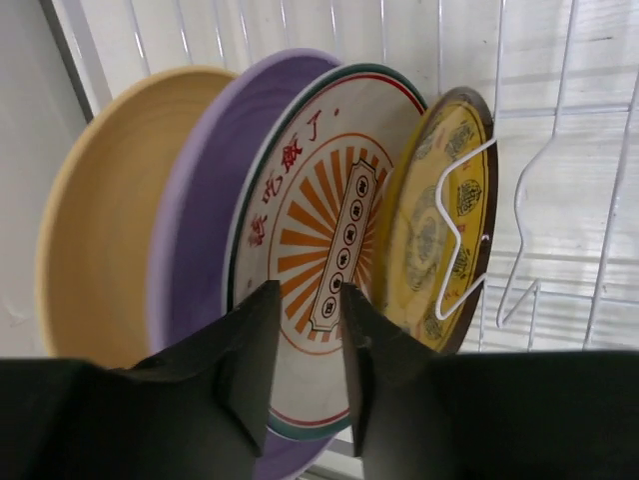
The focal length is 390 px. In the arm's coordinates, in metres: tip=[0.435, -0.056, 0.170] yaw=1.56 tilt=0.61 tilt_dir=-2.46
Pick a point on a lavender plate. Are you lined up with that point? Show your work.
Lavender plate: at (194, 215)
Spot straight below the gripper: (359, 230)
Gap right in the picture ≈ -0.025 m
Gap up in the picture ≈ 0.036 m
Picture right, in the arm's axes = (cos(yaw), sin(yaw)) = (cos(1.56), sin(1.56)) = (0.011, 1.000)
Picture up, in the arm's axes = (-sin(yaw), cos(yaw)) = (-1.000, 0.011)
Move = gap right × picture right + gap up × picture up = -0.025 × (0.011, 1.000) + 0.036 × (-1.000, 0.011) = (-0.036, -0.025) m
Target = tip + move = (0.435, -0.056) + (-0.036, -0.025) = (0.399, -0.081) m
Distance to move = √((-0.036)² + (-0.025)²) = 0.044 m
Lined up (within 0.02 m)? 0.044 ≥ 0.02, so no
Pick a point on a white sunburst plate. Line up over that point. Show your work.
White sunburst plate: at (310, 202)
Spot straight below the gripper: (359, 230)
Gap right in the picture ≈ -0.014 m
Gap up in the picture ≈ 0.022 m
Picture right, in the arm's axes = (cos(yaw), sin(yaw)) = (cos(1.56), sin(1.56)) = (0.011, 1.000)
Picture up, in the arm's axes = (-sin(yaw), cos(yaw)) = (-1.000, 0.011)
Move = gap right × picture right + gap up × picture up = -0.014 × (0.011, 1.000) + 0.022 × (-1.000, 0.011) = (-0.022, -0.014) m
Target = tip + move = (0.435, -0.056) + (-0.022, -0.014) = (0.413, -0.070) m
Distance to move = √((-0.022)² + (-0.014)²) = 0.026 m
Already lined up (within 0.02 m)? 0.026 ≥ 0.02, so no
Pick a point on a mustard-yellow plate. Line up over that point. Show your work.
Mustard-yellow plate: at (466, 192)
Spot straight below the gripper: (359, 230)
Gap right in the picture ≈ 0.046 m
Gap up in the picture ≈ 0.010 m
Picture right, in the arm's axes = (cos(yaw), sin(yaw)) = (cos(1.56), sin(1.56)) = (0.011, 1.000)
Picture up, in the arm's axes = (-sin(yaw), cos(yaw)) = (-1.000, 0.011)
Move = gap right × picture right + gap up × picture up = 0.046 × (0.011, 1.000) + 0.010 × (-1.000, 0.011) = (-0.009, 0.046) m
Target = tip + move = (0.435, -0.056) + (-0.009, 0.046) = (0.426, -0.010) m
Distance to move = √((-0.009)² + 0.046²) = 0.047 m
Already lined up (within 0.02 m)? 0.047 ≥ 0.02, so no
